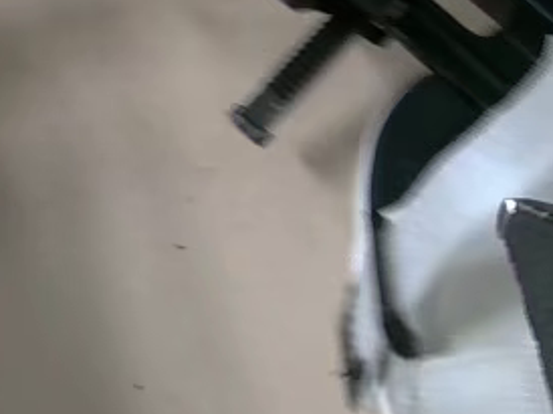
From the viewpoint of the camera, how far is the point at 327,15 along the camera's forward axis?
20.7 centimetres

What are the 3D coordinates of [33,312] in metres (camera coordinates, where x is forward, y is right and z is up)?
(0.228, -0.072, -0.031)

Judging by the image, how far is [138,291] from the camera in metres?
0.226

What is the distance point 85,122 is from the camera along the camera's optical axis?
25.5 centimetres

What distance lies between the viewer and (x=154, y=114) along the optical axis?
252 mm

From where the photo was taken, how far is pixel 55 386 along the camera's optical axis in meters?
0.217

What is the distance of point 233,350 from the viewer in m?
0.215

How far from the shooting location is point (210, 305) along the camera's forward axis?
0.726 ft

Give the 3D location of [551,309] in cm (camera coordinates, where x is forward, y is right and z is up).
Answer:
(9.9, 3.2, -1.2)

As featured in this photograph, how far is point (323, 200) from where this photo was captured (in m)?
0.231

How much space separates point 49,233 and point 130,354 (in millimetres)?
49

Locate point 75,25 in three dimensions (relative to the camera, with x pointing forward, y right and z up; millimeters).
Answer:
(273, -73, 65)

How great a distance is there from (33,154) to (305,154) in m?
0.090

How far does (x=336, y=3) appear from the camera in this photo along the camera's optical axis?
0.666ft

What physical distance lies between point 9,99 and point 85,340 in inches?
3.73
